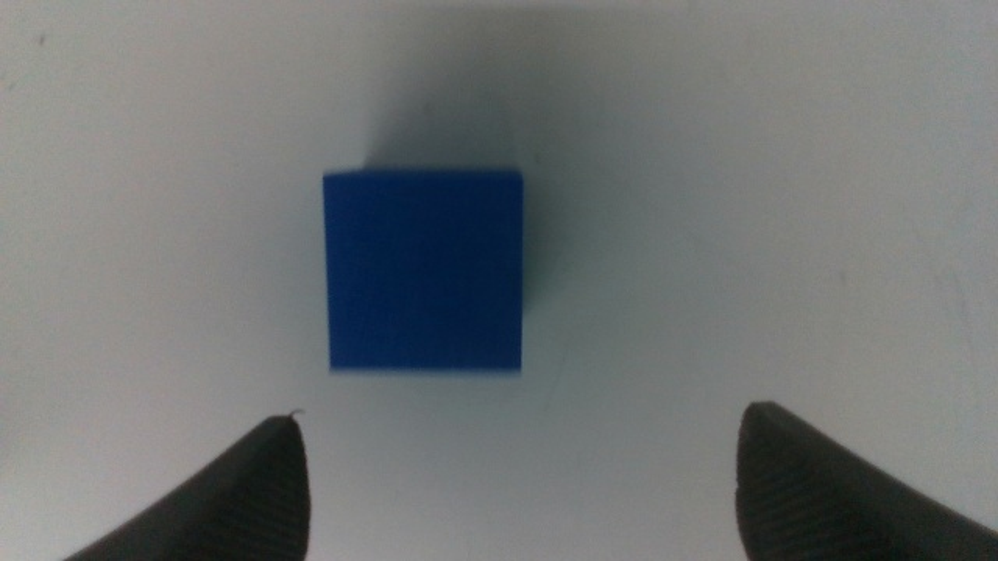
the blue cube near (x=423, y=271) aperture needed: 4.9 centimetres
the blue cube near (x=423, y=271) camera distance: 17.5 centimetres
